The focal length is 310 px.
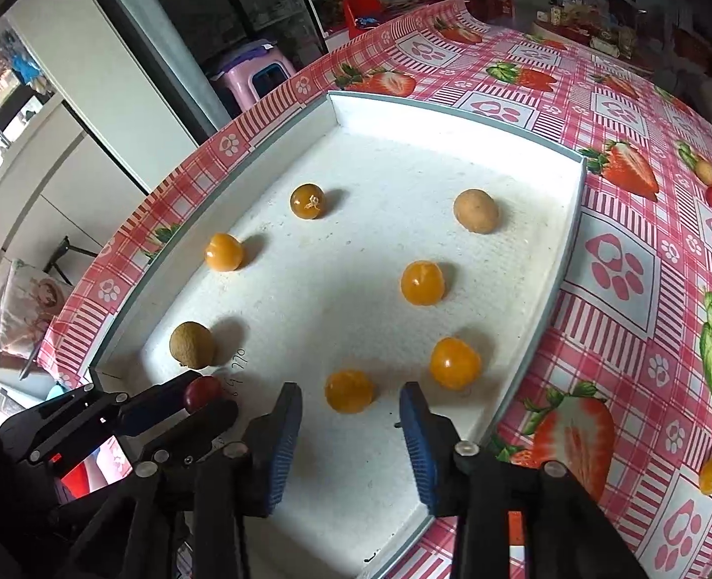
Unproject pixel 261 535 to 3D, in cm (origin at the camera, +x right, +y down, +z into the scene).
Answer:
(-4.6, 12.0, 11.0)

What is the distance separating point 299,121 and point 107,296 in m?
0.20

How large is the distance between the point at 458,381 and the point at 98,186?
52.09 inches

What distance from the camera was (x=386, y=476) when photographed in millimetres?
116

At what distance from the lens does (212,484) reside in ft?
0.19

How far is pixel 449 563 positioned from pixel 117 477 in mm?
220

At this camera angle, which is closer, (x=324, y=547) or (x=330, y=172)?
(x=324, y=547)

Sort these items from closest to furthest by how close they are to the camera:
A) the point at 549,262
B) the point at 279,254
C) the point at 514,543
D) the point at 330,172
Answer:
the point at 514,543 → the point at 549,262 → the point at 279,254 → the point at 330,172

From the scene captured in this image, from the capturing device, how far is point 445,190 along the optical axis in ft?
0.60

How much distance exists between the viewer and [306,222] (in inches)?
7.70

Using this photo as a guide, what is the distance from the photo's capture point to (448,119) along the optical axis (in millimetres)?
184

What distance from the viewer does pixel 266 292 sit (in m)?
0.18

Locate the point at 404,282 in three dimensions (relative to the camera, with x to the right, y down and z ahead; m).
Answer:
(0.023, -0.003, 0.143)

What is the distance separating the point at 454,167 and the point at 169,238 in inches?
8.56

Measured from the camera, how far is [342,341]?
0.15 m

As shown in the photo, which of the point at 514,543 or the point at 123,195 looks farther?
the point at 123,195

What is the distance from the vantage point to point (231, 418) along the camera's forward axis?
0.440ft

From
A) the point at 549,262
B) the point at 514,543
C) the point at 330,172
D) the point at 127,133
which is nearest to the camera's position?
the point at 514,543

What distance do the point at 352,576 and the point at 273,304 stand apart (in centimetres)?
15.1

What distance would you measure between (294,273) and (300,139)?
0.417 feet

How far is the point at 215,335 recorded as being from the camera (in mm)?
171

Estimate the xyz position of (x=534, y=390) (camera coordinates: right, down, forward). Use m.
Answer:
(0.084, 0.045, 0.120)
